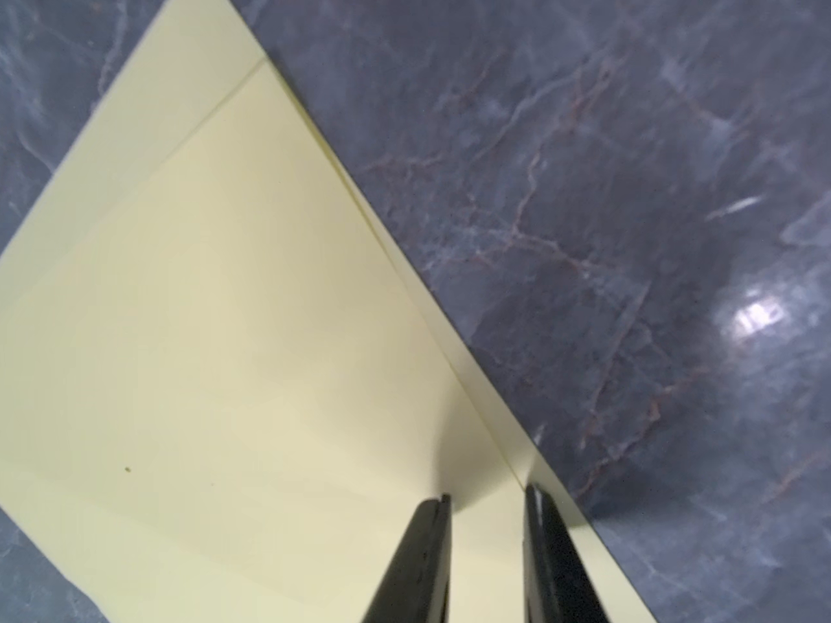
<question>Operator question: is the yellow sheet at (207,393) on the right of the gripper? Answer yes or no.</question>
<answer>No.</answer>
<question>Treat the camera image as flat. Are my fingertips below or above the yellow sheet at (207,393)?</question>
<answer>Below.</answer>
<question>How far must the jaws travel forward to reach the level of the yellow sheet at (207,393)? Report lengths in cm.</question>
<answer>About 2.4cm.</answer>
